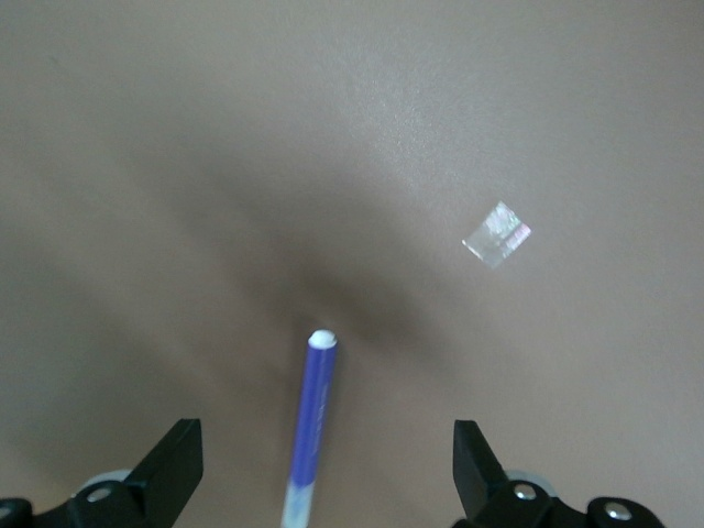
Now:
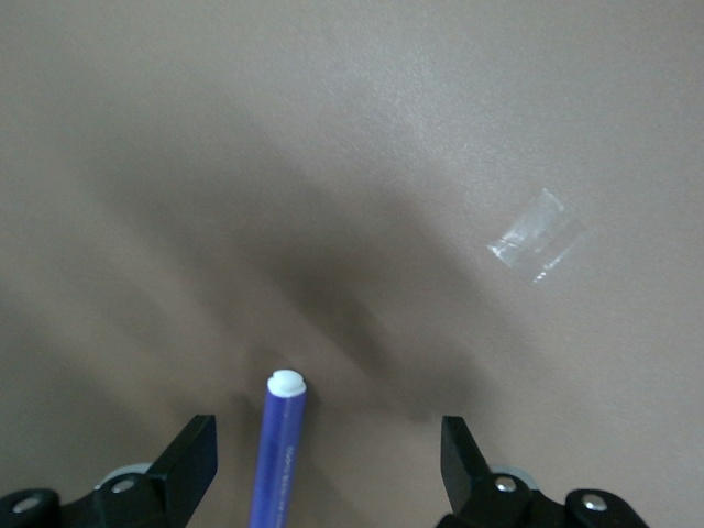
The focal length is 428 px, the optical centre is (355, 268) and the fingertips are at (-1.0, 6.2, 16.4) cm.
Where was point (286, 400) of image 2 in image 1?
[322, 352]
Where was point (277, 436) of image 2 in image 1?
[315, 384]
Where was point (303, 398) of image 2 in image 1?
[334, 351]
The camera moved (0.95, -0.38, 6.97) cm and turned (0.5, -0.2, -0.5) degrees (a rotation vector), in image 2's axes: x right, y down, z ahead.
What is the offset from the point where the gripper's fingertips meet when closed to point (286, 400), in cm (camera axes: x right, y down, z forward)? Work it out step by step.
Same point in image 1: (322, 352)
Lens distortion: small
Corrected for the turn = (322, 352) rotated by (-0.5, 0.2, 0.5) degrees = (323, 356)
Shift in y = 356 − 400 = -44 px
Pixels from centre = 356 − 268 = 88 px
Depth = (focal length × move down − pixels from centre × move ahead) / shift = (428 × (-0.38) − 88 × 6.97) / (-44) = (-162.64 − 613.36) / (-44) = -776 / (-44) = 17.6 cm
Right of the camera = (x − centre x) × depth / focal length = (286 − 355) × 17.6 / 428 = -2.8 cm
Down from the camera = (y − centre y) × depth / focal length = (400 − 268) × 17.6 / 428 = 5.4 cm
From the fingertips = (right, down, depth) − fingertips = (-2.8, 5.4, 17.6) − (-1.0, 6.2, 16.4) = (-1.8, -0.8, 1.2) cm
If I closed now, would that point be between the fingertips? maybe
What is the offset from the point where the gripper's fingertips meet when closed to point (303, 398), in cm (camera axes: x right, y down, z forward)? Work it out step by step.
Same point in image 1: (334, 351)
Lens distortion: small
Corrected for the turn = (334, 351) rotated by (-0.5, 0.2, 0.5) degrees = (335, 355)
Shift in y = 355 − 398 = -43 px
Pixels from centre = 355 − 268 = 87 px
Depth = (focal length × move down − pixels from centre × move ahead) / shift = (428 × (-0.38) − 87 × 6.97) / (-43) = (-162.64 − 606.39) / (-43) = -769.03 / (-43) = 17.9 cm
Right of the camera = (x − centre x) × depth / focal length = (303 − 355) × 17.9 / 428 = -2.2 cm
Down from the camera = (y − centre y) × depth / focal length = (398 − 268) × 17.9 / 428 = 5.4 cm
From the fingertips = (right, down, depth) − fingertips = (-2.2, 5.4, 17.9) − (-1.0, 6.2, 16.4) = (-1.2, -0.8, 1.5) cm
If I closed now, would that point be between the fingertips? no
